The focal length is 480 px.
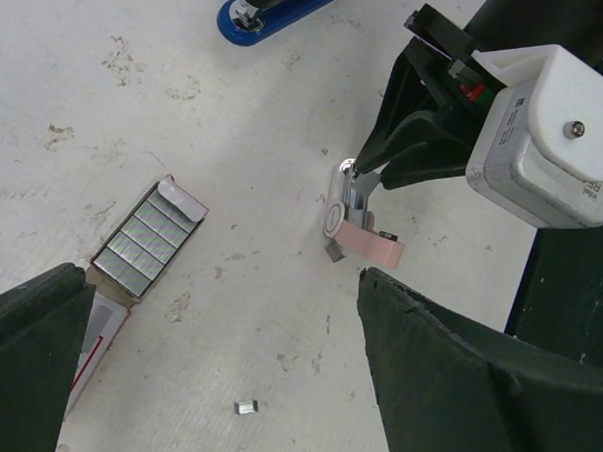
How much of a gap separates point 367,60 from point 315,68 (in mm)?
49

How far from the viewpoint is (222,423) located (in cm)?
29.1

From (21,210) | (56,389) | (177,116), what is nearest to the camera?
(56,389)

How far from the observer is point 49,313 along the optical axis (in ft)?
0.361

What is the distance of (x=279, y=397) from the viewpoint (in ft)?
1.014

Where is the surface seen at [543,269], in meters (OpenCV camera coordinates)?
(0.198, 0.036, 0.426)

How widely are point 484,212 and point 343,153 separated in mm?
132

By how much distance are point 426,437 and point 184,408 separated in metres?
0.219

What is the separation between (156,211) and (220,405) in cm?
12.7

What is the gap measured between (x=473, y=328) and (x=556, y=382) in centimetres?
3.2

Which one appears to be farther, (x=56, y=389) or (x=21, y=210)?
(x=21, y=210)

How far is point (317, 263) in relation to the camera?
34.2 cm

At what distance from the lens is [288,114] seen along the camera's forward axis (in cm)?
36.0

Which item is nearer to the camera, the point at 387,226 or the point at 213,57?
the point at 213,57

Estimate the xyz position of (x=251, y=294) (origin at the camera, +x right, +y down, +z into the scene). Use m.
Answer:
(-0.034, 0.045, 0.317)

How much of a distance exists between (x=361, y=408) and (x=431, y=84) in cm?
21.3

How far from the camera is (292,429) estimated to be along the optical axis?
0.308m

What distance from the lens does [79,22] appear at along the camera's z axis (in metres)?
0.309

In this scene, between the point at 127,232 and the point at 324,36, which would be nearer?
the point at 127,232

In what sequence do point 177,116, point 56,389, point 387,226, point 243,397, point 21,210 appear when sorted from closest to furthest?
point 56,389 < point 21,210 < point 243,397 < point 177,116 < point 387,226

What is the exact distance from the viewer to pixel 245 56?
1.171 feet

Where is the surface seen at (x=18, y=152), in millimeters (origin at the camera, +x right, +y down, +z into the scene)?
(-174, -45, 275)

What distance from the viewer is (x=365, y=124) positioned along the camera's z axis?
1.268 feet
